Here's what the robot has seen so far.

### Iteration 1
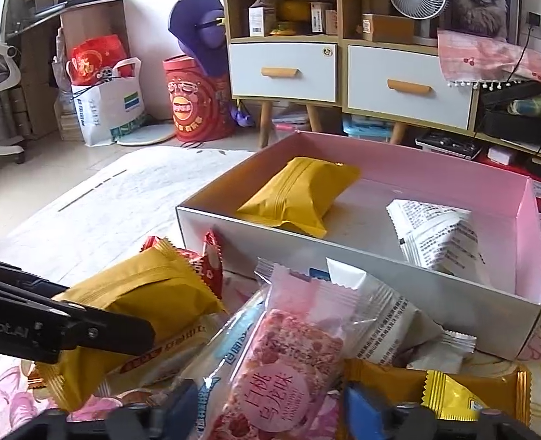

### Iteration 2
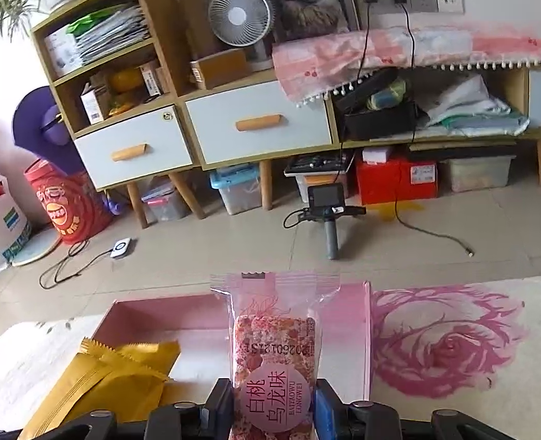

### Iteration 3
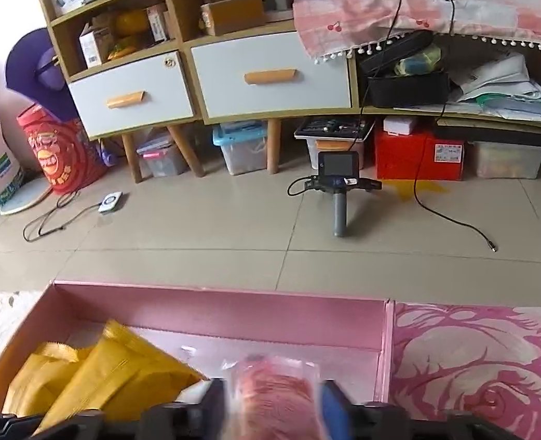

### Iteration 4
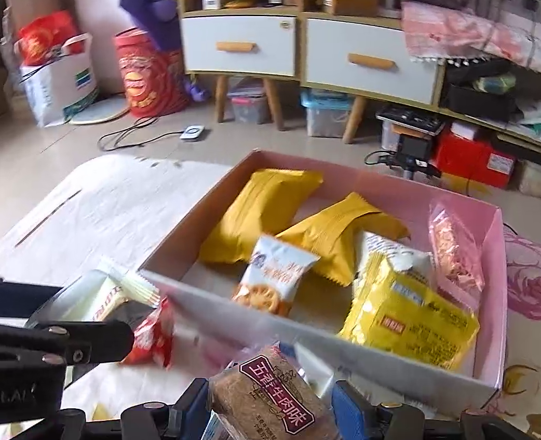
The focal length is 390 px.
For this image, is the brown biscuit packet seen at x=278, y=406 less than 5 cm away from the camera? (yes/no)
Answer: no
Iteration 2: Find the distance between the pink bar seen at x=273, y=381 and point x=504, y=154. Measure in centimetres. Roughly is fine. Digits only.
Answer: 110
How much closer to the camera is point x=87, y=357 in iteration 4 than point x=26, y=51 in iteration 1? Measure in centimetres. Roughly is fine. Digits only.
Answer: 166
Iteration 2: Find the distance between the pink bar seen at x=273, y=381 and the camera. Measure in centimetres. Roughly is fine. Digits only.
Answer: 12
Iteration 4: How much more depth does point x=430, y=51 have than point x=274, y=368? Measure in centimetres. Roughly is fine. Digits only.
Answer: 76
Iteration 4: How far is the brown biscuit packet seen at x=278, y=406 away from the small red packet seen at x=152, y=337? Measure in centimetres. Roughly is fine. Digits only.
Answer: 14
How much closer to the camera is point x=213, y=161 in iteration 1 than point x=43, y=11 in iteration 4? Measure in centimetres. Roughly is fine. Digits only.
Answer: 95
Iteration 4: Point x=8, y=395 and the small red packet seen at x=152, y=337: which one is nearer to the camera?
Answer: point x=8, y=395
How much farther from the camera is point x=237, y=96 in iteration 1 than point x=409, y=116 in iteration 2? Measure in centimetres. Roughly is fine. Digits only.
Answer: 36
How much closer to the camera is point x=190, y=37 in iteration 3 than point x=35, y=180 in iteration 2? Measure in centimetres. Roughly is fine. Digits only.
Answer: 37
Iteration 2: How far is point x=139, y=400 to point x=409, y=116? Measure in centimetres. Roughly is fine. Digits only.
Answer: 95
